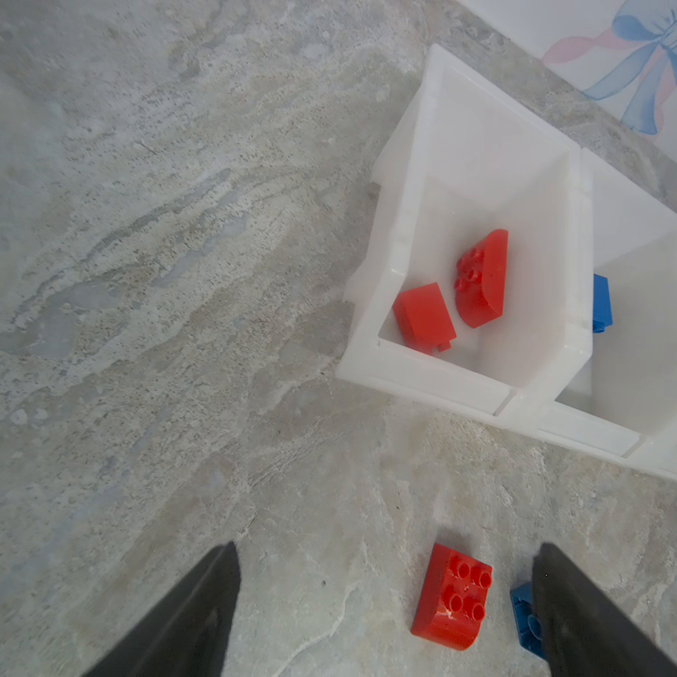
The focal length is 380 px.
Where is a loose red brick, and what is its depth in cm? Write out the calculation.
Location: (453, 588)
Edge pixels: (421, 590), (486, 607)
Size in the image = sqrt((486 - 421)^2 + (607 - 590)^2) = 67 px
True size: about 3.7 cm
Depth = focal length * true size / size in the image = 380 * 3.7 / 67 = 21.0 cm
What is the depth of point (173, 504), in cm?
18.5
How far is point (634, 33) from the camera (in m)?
0.399
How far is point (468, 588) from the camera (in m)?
0.220
